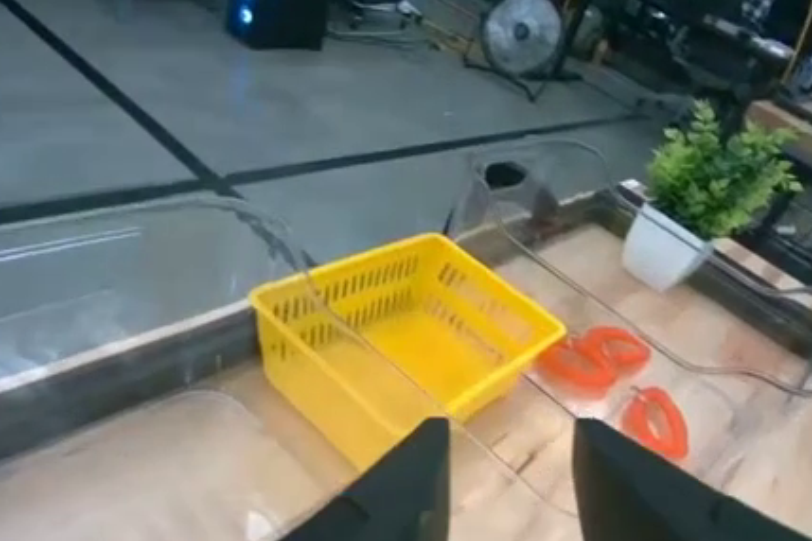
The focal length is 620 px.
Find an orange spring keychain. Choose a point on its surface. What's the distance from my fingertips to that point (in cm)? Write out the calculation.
Where the fingertips would meet: pixel (517, 450), depth: about 11.0 cm
Orange spring keychain: pixel (652, 400), depth: about 44.5 cm
Ahead = object depth - fingertip depth = 44.5 - 11.0 = 33.5 cm
Right of the fingertips: about 12.9 cm
Down from the fingertips: about 2.2 cm
Straight-line distance = sqrt(ahead^2 + right^2 + down^2) = sqrt(33.5^2 + 12.9^2 + 2.2^2) = 36.0 cm
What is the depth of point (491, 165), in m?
0.468
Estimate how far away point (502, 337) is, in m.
0.406
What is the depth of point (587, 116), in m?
4.428
